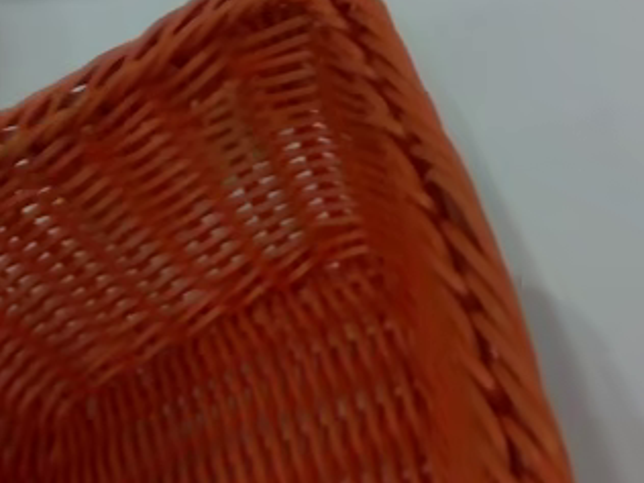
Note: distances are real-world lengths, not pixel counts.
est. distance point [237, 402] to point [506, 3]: 22.3 centimetres.
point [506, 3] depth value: 51.5 centimetres.
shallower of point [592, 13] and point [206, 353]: Point [206, 353].
